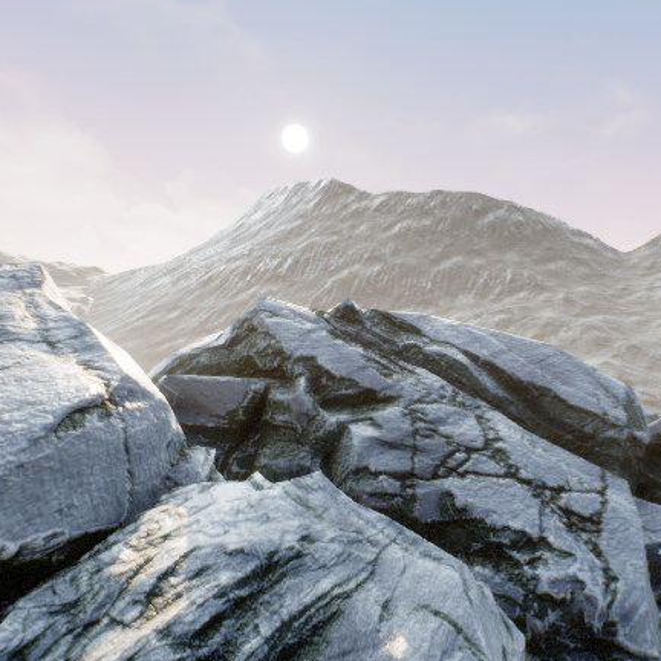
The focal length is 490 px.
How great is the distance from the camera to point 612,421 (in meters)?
12.9

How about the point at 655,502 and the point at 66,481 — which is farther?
the point at 655,502

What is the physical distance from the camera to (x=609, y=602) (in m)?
8.16

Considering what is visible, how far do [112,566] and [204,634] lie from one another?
5.50 feet

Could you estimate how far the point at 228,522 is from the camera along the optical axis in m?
7.15

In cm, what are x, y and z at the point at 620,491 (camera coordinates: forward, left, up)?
(1046, -616, -341)

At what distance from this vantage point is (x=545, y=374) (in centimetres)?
1457

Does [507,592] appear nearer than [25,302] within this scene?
Yes

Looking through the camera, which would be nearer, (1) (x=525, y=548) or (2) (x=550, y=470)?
(1) (x=525, y=548)

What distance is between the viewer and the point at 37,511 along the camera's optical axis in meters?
6.13

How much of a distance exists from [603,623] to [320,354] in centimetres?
808

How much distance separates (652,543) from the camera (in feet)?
36.6

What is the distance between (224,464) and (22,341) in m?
5.77

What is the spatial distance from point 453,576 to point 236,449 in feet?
25.0

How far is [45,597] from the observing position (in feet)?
19.6

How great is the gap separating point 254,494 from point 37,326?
579 centimetres

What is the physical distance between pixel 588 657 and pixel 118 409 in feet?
28.1

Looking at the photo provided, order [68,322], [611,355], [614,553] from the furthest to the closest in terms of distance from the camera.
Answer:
[611,355] → [68,322] → [614,553]

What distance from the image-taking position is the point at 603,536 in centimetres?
924

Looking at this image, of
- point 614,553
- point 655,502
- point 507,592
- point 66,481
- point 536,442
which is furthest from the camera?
point 655,502

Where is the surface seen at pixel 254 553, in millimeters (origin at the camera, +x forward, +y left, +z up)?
(6343, 940, -2780)

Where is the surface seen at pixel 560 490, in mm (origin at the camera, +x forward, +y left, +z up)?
(10061, -4695, -3237)

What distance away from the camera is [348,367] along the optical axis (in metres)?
12.8
